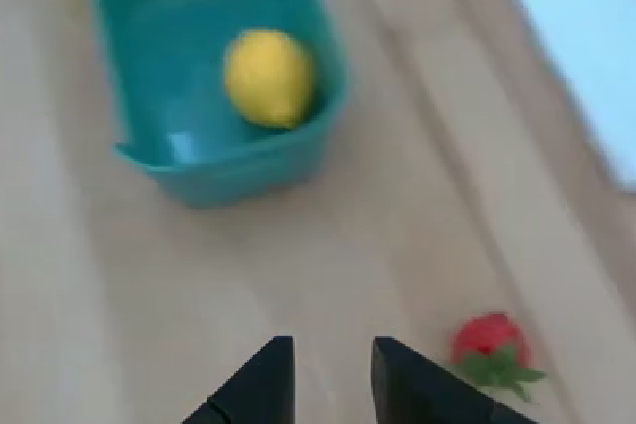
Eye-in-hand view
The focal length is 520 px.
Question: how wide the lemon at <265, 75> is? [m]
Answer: 0.042

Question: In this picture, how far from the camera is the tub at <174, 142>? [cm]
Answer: 27.0

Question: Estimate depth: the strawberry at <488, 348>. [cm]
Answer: 20.9

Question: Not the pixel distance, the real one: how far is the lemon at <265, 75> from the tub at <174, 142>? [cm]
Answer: 6.4

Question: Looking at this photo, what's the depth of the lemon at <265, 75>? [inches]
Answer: 9.3

